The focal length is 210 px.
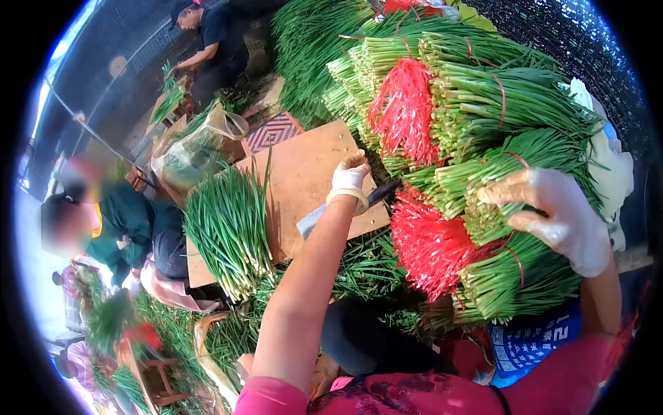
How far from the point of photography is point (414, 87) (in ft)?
1.103

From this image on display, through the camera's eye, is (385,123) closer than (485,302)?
No

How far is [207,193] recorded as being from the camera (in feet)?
2.024

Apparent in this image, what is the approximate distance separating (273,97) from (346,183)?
4.620 feet

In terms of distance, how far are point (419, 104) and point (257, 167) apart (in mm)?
540

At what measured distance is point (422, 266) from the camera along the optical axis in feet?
1.194

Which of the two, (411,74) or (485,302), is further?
(411,74)

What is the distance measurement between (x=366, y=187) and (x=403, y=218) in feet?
0.541

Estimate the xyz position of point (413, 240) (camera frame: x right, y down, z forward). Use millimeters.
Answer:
(140, 60, 380)

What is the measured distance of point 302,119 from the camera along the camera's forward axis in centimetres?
127.7

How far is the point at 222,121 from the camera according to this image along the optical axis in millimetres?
1035

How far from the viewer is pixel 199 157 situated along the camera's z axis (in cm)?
102.5

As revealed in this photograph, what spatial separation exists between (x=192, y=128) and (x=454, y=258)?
1.571 meters

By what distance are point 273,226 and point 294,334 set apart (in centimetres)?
39.1

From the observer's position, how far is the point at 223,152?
1.095 metres

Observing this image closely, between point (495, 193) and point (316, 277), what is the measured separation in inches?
9.38

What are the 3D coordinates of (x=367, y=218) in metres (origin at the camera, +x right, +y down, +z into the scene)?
(0.070, 0.025, 0.526)

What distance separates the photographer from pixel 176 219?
29.44 inches

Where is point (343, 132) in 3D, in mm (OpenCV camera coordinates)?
(14, -242, 650)

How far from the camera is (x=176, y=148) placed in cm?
90.2
